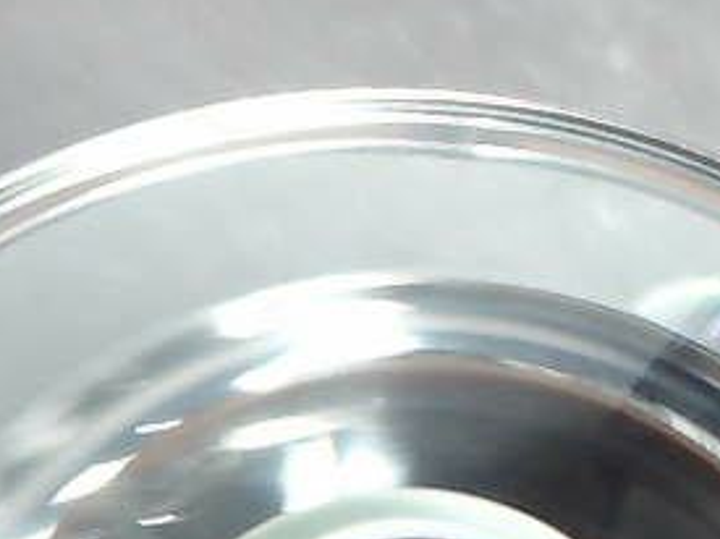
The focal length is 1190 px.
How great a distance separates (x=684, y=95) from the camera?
54.1cm

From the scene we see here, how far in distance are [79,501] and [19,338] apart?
2.7cm

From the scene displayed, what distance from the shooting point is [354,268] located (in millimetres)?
197

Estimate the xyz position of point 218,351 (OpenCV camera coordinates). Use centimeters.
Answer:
(-2.2, 1.3, 18.4)

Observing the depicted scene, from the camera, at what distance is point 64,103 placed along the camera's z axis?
0.54 m

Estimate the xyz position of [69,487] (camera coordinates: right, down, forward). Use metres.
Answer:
(-0.044, 0.033, 0.179)

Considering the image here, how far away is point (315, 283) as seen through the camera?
0.615 ft

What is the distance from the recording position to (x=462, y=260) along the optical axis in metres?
0.20

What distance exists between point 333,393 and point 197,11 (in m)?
0.43

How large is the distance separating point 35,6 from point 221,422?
44.6cm

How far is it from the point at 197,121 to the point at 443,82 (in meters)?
0.38

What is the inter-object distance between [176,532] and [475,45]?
0.42 metres

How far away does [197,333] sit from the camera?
185mm

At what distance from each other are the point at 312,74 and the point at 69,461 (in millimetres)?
393

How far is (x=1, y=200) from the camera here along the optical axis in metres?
0.17

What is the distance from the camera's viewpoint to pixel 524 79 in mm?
550

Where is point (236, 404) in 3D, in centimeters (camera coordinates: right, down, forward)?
(-1.9, 2.1, 18.2)

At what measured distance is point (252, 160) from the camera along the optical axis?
18.4cm
